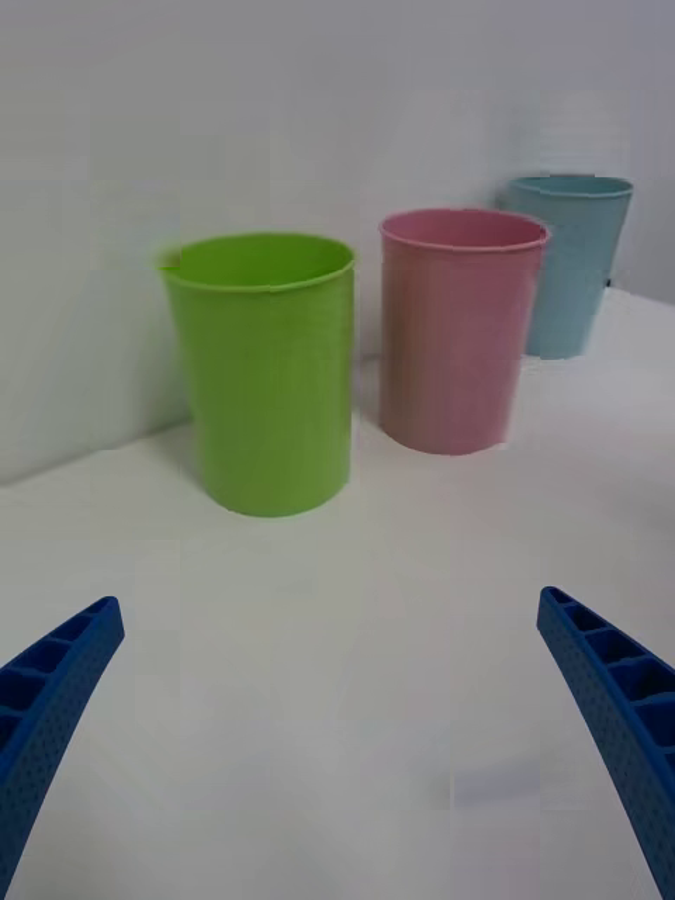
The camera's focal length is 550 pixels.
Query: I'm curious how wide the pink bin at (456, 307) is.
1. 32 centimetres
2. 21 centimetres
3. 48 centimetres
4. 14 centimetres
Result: 4
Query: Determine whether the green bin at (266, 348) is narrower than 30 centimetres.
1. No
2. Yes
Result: 2
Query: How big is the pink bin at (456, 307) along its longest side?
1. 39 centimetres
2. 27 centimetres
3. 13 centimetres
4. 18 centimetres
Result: 2
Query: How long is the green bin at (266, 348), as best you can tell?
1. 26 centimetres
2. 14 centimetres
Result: 1
